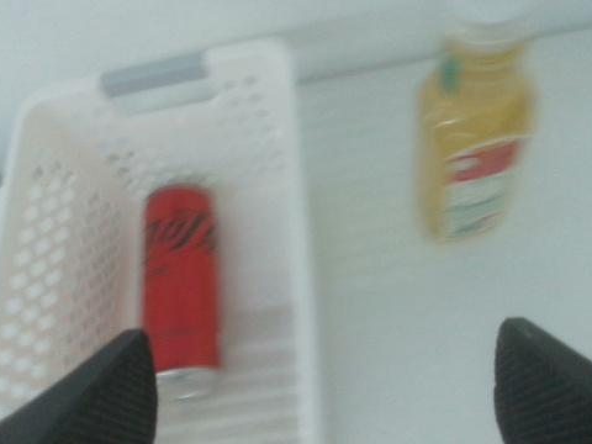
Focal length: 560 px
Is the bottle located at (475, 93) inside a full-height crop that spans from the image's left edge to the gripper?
No.
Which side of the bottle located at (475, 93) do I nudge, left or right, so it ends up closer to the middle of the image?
Right.
